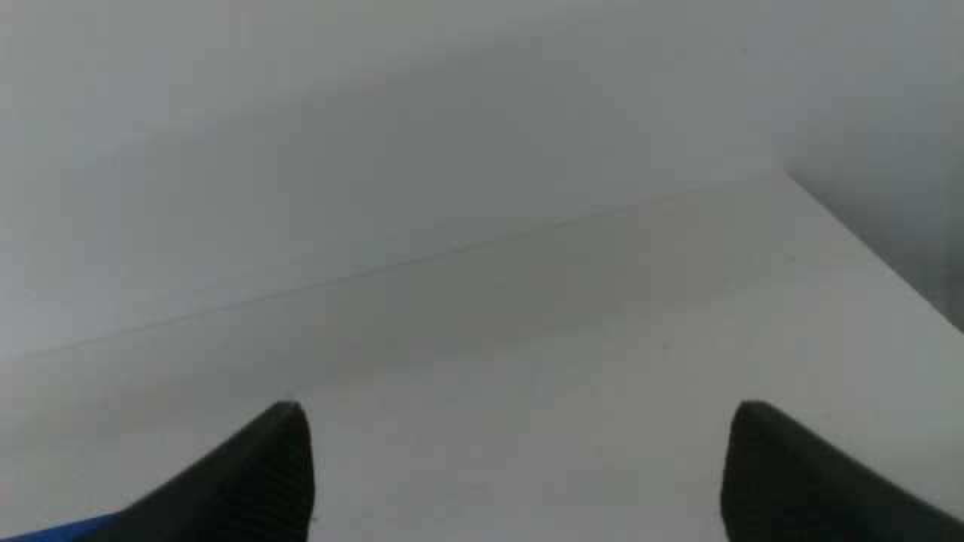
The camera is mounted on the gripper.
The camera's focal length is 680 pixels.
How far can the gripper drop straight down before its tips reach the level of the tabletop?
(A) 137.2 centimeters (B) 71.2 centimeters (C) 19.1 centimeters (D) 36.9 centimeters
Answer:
(C)
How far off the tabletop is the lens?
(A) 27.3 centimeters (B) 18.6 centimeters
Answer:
(A)
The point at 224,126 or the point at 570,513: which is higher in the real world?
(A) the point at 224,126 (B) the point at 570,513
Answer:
(A)
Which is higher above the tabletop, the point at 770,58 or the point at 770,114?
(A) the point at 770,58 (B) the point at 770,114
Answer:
(A)
